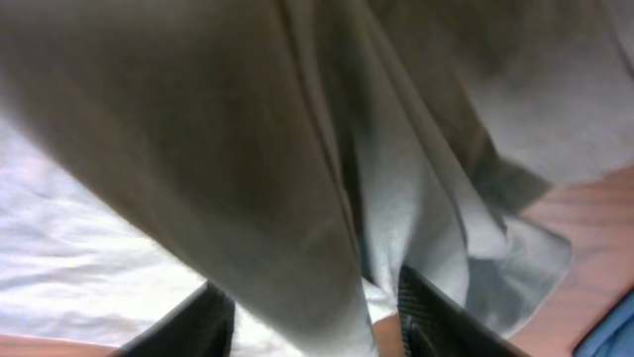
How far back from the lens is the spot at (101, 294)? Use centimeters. 15.4
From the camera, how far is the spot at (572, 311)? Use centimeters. 21.5
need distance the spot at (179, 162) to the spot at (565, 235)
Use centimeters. 19.0
